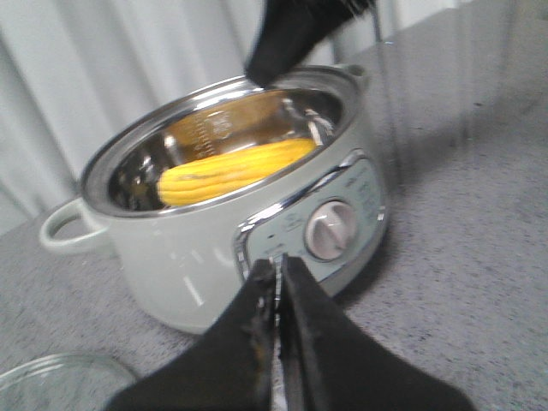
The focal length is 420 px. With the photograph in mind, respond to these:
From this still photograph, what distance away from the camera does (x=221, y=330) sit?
0.075 meters

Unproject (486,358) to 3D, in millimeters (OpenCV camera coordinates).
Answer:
(137, 110, 275)

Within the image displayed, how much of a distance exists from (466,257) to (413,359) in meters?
0.104

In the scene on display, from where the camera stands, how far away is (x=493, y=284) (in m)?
0.318

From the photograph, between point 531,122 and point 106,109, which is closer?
point 531,122

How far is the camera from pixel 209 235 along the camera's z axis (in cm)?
26.6

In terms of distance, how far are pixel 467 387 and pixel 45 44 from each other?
1.973ft

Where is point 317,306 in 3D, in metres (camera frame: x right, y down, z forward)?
(0.008, 0.023, 0.084)

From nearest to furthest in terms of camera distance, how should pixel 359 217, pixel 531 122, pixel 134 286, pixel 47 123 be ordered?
pixel 359 217
pixel 134 286
pixel 531 122
pixel 47 123

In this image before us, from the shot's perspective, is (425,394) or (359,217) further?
(359,217)

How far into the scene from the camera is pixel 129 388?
0.056m

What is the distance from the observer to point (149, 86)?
675 millimetres

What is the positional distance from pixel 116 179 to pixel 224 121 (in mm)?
133

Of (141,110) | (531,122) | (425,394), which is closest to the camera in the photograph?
(425,394)

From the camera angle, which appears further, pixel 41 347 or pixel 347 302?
pixel 41 347

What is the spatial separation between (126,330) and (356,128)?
0.900 ft

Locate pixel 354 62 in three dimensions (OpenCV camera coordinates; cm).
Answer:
(15.5, -24.4, 81.8)

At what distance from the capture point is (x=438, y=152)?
0.481 m

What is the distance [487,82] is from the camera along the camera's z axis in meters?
0.589

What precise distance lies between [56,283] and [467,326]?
1.399 feet

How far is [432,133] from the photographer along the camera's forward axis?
0.520 m

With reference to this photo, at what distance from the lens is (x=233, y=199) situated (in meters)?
0.260

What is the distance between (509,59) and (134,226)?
601 millimetres
